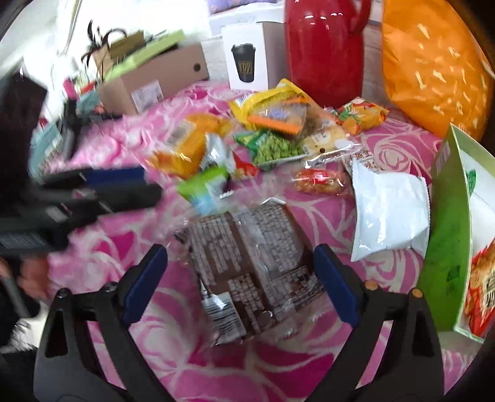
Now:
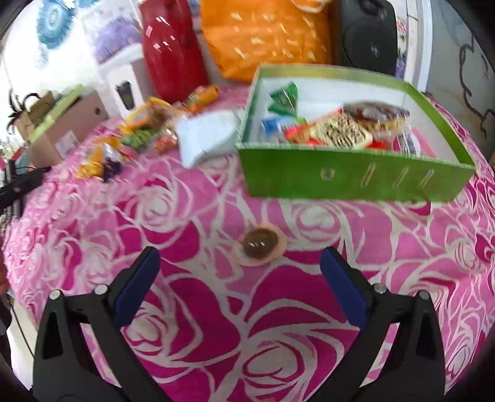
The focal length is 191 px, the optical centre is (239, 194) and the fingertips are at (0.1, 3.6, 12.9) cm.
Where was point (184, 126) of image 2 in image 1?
[367, 181]
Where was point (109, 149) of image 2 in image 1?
[218, 149]
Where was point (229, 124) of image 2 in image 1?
[423, 209]
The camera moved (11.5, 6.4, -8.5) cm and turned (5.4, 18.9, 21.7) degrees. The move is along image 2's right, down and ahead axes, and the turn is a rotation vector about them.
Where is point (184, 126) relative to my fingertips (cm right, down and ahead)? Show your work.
Match in image 1: (367, 181)
Lens distortion: too large to triangulate
Estimated depth ≈ 22.6 cm
Right of the camera ≈ -7.0 cm
Down from the camera ≈ -8.6 cm
Offset = (right, down, depth) − fingertips = (-7.0, -8.6, 22.6) − (0.1, 3.6, 12.9) = (-7.1, -12.2, 9.7) cm
Between the fingers? no
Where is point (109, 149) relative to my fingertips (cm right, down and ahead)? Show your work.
Match in image 1: (218, 149)
Lens distortion: too large to triangulate
Estimated depth ≈ 23.2 cm
Right of the camera ≈ -19.5 cm
Down from the camera ≈ -6.8 cm
Offset = (right, down, depth) − fingertips = (-19.5, -6.8, 23.2) − (0.1, 3.6, 12.9) = (-19.6, -10.4, 10.3) cm
Between the fingers? no
